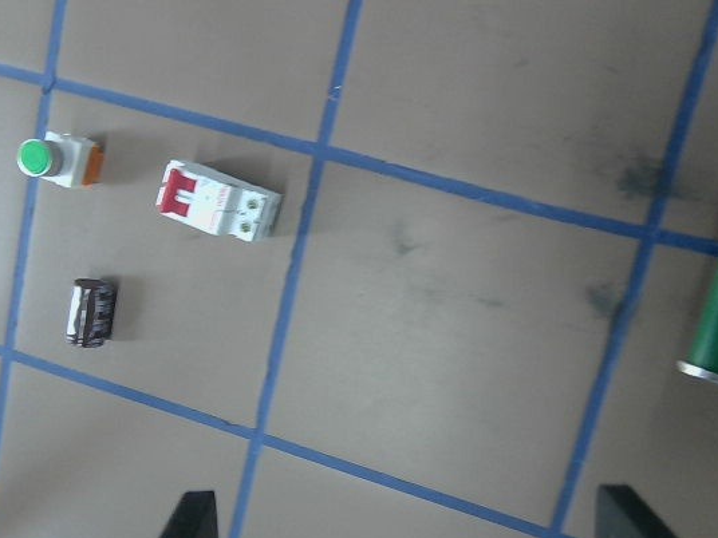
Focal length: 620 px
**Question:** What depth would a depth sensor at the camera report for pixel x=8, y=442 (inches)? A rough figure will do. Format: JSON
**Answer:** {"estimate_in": 22}

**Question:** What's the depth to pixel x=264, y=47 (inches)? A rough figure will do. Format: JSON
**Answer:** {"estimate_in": 19}

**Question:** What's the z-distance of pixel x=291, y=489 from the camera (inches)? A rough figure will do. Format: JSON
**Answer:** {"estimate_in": 20}

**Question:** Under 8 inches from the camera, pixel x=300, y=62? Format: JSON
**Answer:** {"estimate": false}

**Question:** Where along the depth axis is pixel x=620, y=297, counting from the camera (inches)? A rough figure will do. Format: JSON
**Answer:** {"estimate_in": 17}

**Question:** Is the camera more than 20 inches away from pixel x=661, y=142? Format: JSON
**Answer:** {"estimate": false}

